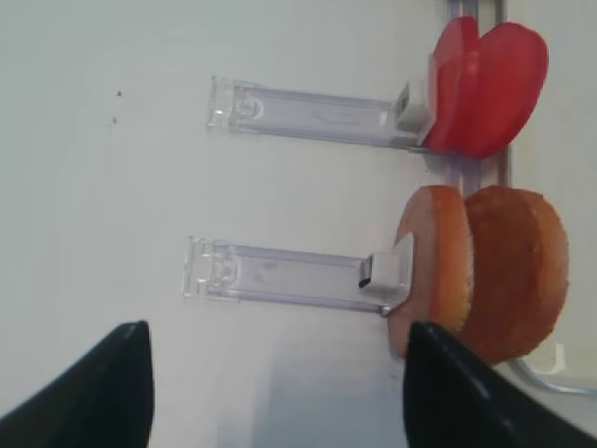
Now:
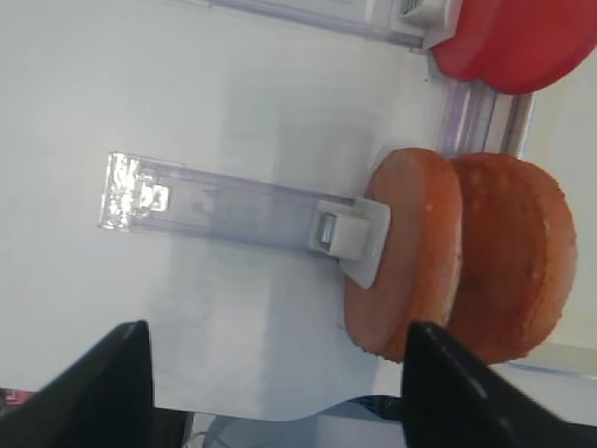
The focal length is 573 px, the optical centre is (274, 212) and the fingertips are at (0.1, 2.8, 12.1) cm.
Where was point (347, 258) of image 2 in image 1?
[386, 287]
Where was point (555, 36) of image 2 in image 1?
[504, 103]
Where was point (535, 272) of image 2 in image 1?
[535, 248]
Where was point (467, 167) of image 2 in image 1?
[469, 203]
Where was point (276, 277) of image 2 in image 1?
[329, 331]
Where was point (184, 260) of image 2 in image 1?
[251, 323]
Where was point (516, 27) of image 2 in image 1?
[475, 100]
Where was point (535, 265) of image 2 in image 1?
[534, 243]
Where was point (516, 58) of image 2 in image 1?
[481, 124]
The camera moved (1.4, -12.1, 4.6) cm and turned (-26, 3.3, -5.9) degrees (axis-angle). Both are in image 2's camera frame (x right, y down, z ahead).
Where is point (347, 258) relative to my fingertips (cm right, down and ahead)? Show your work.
In image 1: (386, 287)
Lens distortion: small
Without the rotation = (386, 287) rotated by (26, -3.3, 5.9) degrees = (361, 31)
Disparity in y = 31 − 258 = -227 px
Pixels from centre = 31 − 212 = -181 px
Depth = (focal length × move down − pixels from centre × move ahead) / disparity = (573 × (-12.1) − (-181) × 4.6) / (-227) = (-6933.3 − (-832.6)) / (-227) = -6100.7 / (-227) = 26.9 cm
Right of the camera = (x − centre x) × depth / focal length = (347 − 274) × 26.9 / 573 = 3.4 cm
Down from the camera = (y − centre y) × depth / focal length = (258 − 212) × 26.9 / 573 = 2.2 cm
From the fingertips = (right, down, depth) − fingertips = (3.4, 2.2, 26.9) − (0.1, 2.8, 12.1) = (3.3, -0.6, 14.8) cm
If I closed now, would that point be between the fingertips? no
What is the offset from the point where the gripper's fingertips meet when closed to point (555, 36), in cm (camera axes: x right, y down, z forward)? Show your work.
In image 1: (504, 103)
Lens distortion: small
Without the rotation = (504, 103) rotated by (26, -3.3, 5.9) degrees = (536, -178)
Disparity in y = -178 − 36 = -214 px
Pixels from centre = -178 − 212 = -390 px
Depth = (focal length × move down − pixels from centre × move ahead) / disparity = (573 × (-12.1) − (-390) × 4.6) / (-214) = (-6933.3 − (-1794)) / (-214) = -5139.3 / (-214) = 24.0 cm
Right of the camera ≈ 11.6 cm
Down from the camera ≈ -7.3 cm
From the fingertips = (right, down, depth) − fingertips = (11.6, -7.3, 24.0) − (0.1, 2.8, 12.1) = (11.5, -10.1, 11.9) cm
If I closed now, would that point be between the fingertips? no
